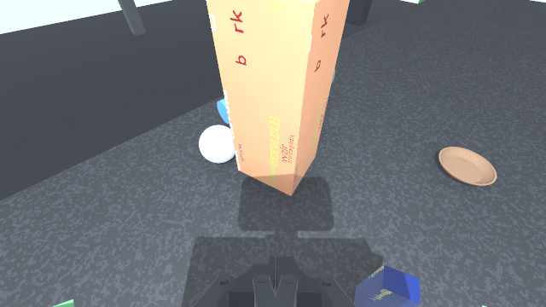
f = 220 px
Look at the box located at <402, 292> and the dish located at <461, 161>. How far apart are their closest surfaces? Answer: 153 mm
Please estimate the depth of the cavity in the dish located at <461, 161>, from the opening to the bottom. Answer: 7 mm
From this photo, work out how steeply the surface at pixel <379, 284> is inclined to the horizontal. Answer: 89 deg
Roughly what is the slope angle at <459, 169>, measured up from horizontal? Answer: 0 deg
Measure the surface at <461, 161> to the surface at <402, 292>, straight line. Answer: 213 mm
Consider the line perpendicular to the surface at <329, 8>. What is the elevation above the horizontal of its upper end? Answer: 0 deg
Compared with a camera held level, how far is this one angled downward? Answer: 48 deg
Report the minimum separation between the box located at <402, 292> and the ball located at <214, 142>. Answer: 163 mm
